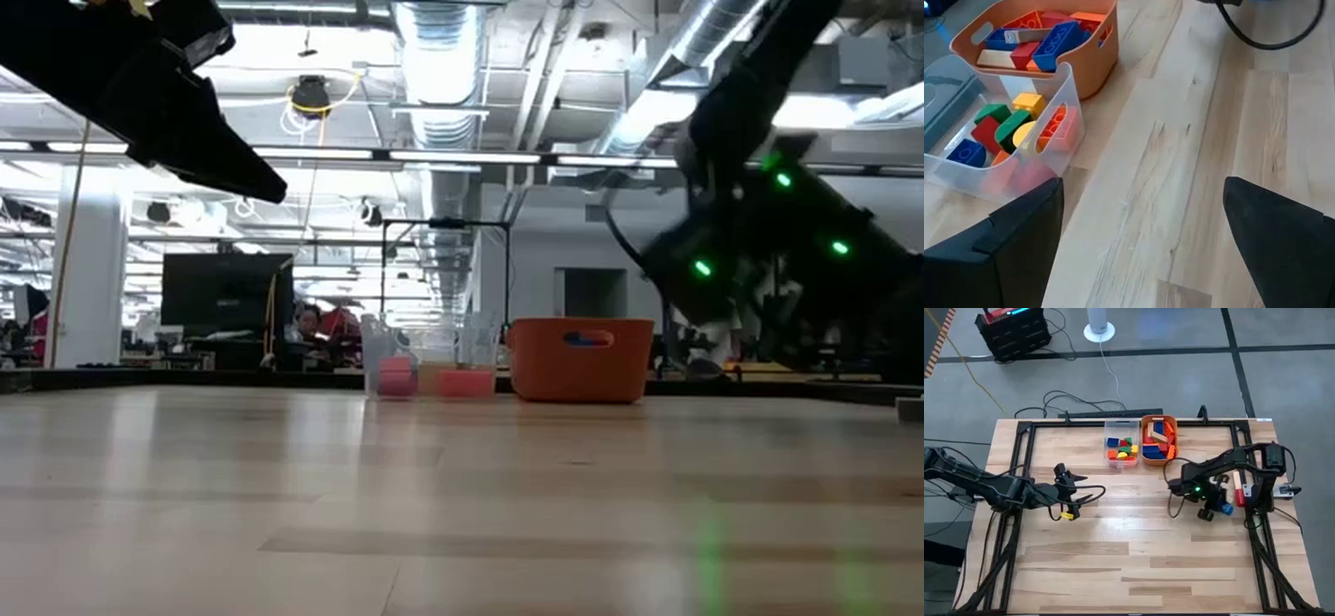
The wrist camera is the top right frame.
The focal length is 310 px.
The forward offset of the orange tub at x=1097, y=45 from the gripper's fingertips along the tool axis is 10.9 in.
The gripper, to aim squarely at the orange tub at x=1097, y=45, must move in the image up.
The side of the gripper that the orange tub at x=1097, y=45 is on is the left.
